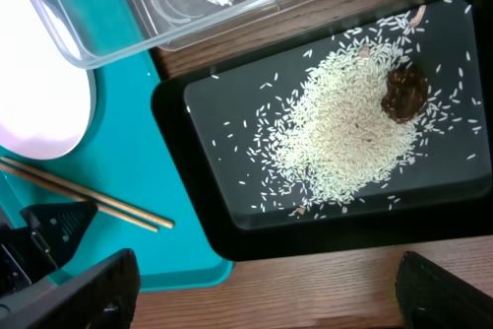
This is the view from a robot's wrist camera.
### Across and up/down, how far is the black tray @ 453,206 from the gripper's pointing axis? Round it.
Right by 0.17 m, then down by 0.09 m.

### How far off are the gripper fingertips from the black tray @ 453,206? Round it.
0.25 m.

